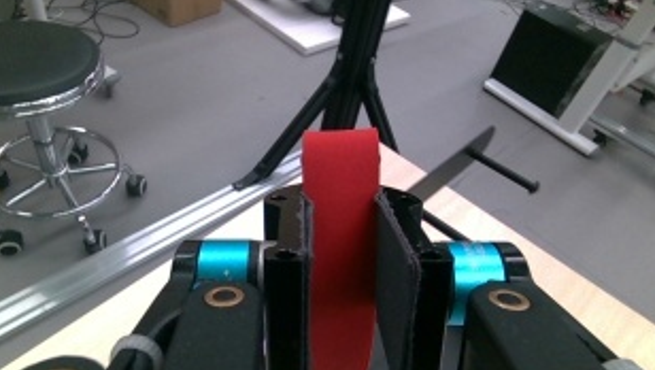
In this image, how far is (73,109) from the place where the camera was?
1.44 metres

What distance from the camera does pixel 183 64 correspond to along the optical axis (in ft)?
5.72

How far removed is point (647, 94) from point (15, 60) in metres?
2.47

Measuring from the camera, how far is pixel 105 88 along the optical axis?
150.7 cm

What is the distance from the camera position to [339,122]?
1392 millimetres

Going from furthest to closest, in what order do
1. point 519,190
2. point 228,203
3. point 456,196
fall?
point 519,190 > point 228,203 > point 456,196

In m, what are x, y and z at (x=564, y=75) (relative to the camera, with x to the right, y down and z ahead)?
(0.904, -0.418, 1.851)

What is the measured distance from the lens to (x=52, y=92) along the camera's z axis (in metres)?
0.82

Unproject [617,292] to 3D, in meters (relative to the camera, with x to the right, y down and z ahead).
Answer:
(0.823, 0.307, 1.356)

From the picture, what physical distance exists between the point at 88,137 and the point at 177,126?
33.7cm

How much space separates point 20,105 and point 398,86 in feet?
4.75

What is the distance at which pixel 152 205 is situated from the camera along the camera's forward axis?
1240 mm

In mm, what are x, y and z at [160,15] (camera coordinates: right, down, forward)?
(-711, -717, 1937)

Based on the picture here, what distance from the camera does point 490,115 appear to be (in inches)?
74.93

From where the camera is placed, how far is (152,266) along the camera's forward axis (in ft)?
3.61

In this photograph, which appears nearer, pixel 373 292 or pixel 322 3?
pixel 373 292

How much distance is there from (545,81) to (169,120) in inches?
57.45

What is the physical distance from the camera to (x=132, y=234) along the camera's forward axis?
1154mm

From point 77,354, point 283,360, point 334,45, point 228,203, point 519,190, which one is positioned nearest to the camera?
point 283,360

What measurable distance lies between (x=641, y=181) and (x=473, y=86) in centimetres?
72.6

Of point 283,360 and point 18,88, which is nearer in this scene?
point 283,360

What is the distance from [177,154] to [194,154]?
52 millimetres

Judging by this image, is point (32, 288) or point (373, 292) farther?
point (32, 288)
